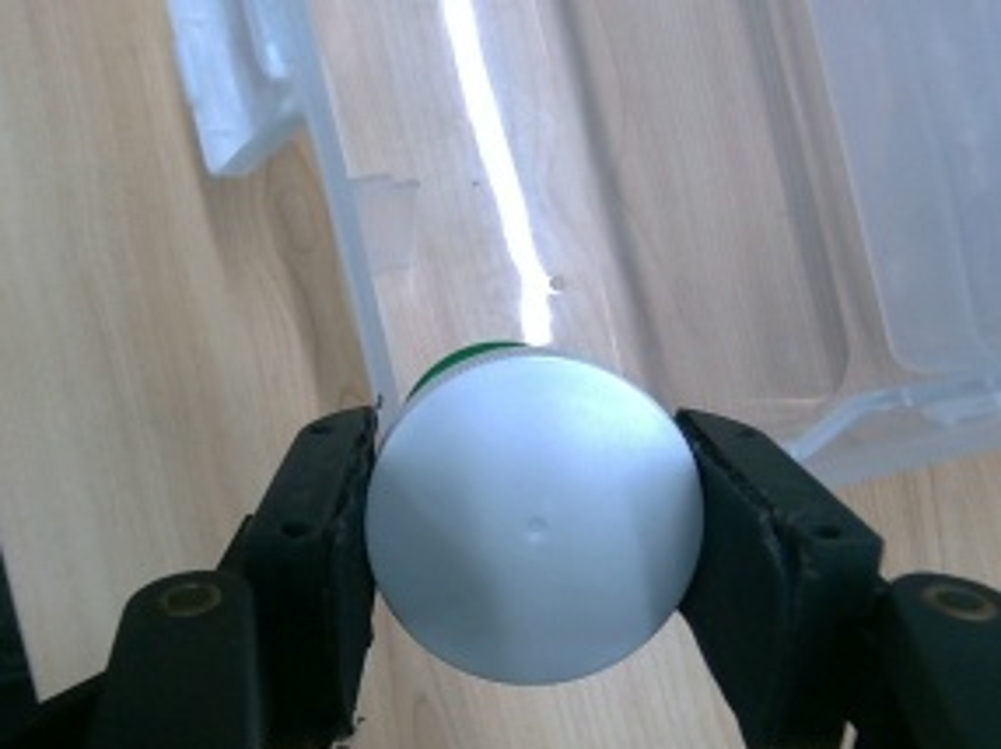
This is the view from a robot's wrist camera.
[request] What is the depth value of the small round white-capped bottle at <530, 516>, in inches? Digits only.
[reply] 3.4
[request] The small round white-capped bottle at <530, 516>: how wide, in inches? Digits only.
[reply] 1.5
